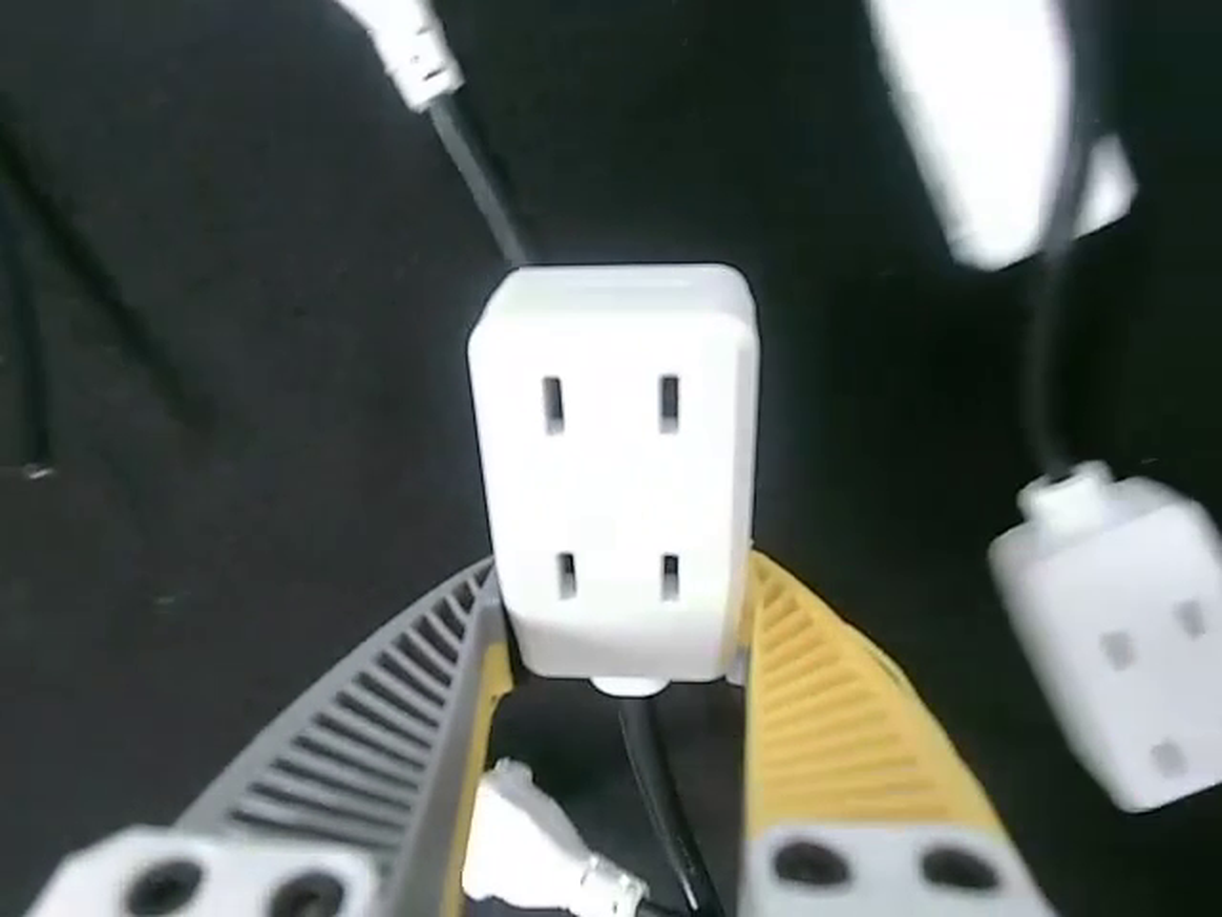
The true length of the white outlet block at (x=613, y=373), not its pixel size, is 0.06m.
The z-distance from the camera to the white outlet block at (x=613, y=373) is 0.10m.
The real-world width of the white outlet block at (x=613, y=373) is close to 0.03m.
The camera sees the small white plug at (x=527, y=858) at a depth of 0.17m.
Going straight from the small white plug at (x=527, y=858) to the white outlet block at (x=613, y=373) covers 0.11m.
